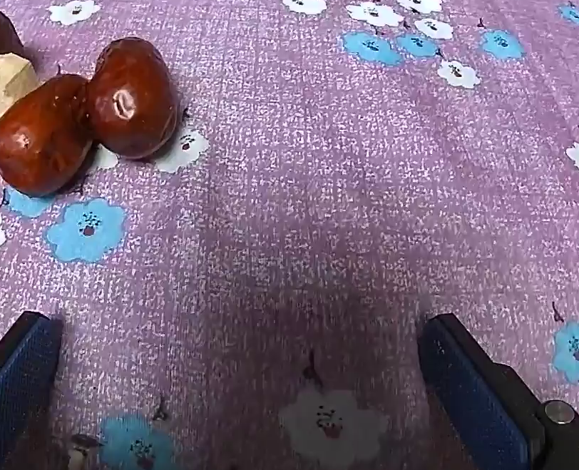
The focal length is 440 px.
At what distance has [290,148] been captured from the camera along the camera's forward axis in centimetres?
14.7

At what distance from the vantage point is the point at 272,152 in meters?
0.145

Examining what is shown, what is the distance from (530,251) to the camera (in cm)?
13.6

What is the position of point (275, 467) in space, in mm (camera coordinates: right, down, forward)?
(-2, 59, 100)

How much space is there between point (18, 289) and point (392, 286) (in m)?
0.111

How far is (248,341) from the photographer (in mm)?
115

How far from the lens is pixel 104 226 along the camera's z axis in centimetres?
12.6

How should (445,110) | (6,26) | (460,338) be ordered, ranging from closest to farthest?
(460,338) → (6,26) → (445,110)

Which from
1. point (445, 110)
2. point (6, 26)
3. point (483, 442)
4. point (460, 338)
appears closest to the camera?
point (483, 442)

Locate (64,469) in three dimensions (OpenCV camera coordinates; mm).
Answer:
(-55, 63, 91)

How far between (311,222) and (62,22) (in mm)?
156

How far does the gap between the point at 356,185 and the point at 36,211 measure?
0.106 meters

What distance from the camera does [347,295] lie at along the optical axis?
0.124 m

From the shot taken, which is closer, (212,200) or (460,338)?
(460,338)

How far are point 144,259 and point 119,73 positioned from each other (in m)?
0.057

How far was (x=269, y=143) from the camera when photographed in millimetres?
147

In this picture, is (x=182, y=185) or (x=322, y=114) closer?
(x=182, y=185)

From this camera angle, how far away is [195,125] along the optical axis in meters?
0.148

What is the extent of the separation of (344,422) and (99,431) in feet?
0.207

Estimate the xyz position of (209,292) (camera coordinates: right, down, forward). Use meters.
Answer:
(-0.022, 0.016, 0.120)

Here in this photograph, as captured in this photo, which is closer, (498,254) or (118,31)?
(498,254)

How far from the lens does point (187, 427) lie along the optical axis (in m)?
0.102

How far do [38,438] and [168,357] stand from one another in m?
0.044
